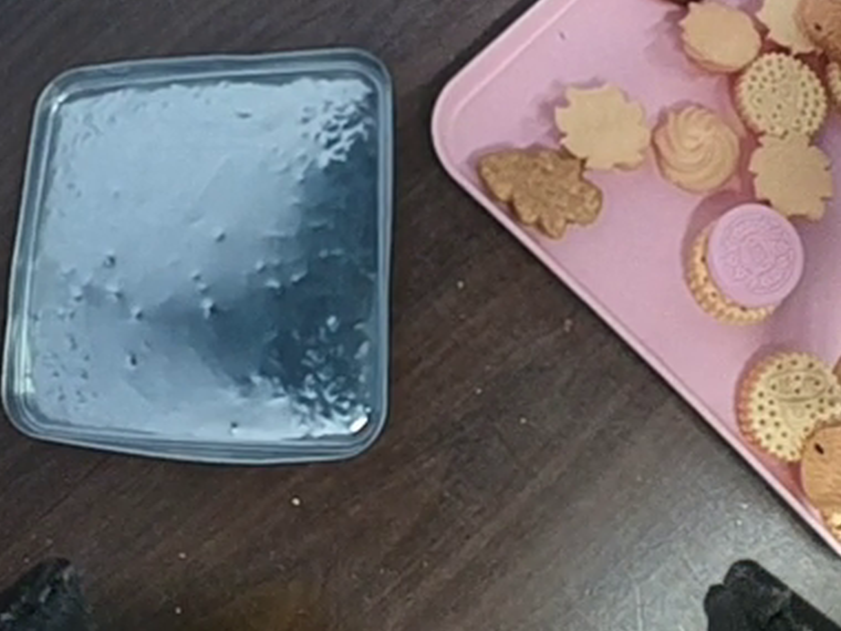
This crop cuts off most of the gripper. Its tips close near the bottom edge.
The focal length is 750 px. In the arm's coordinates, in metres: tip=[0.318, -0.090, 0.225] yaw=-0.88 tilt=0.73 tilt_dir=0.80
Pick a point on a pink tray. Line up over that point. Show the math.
Pink tray: pixel (600, 29)
Where the gripper would land: (451, 505)
Offset right in the image ~ 0.077 m
Offset up in the image ~ 0.218 m
Image right, in the arm's axes = (cos(yaw), sin(yaw)) = (cos(-0.88), sin(-0.88)) = (0.637, -0.771)
Image up, in the arm's axes = (-sin(yaw), cos(yaw)) = (0.771, 0.637)
Move = offset right * image right + offset up * image up = 0.077 * (0.637, -0.771) + 0.218 * (0.771, 0.637) = (0.217, 0.079) m
Target = tip + move = (0.318, -0.090) + (0.217, 0.079) = (0.535, -0.011) m
Length of the move = sqrt(0.217**2 + 0.079**2) = 0.231 m
Lined up to begin with (within 0.02 m)? 0.231 >= 0.02, so no
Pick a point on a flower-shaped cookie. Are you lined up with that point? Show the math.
Flower-shaped cookie: pixel (536, 182)
Where the gripper would land: (451, 505)
Offset right in the image ~ 0.040 m
Offset up in the image ~ 0.136 m
Image right, in the arm's axes = (cos(yaw), sin(yaw)) = (cos(-0.88), sin(-0.88)) = (0.637, -0.771)
Image up, in the arm's axes = (-sin(yaw), cos(yaw)) = (0.771, 0.637)
Move = offset right * image right + offset up * image up = 0.040 * (0.637, -0.771) + 0.136 * (0.771, 0.637) = (0.130, 0.056) m
Target = tip + move = (0.318, -0.090) + (0.130, 0.056) = (0.448, -0.034) m
Length of the move = sqrt(0.130**2 + 0.056**2) = 0.142 m
Lined up (within 0.02 m)? 0.142 >= 0.02, so no
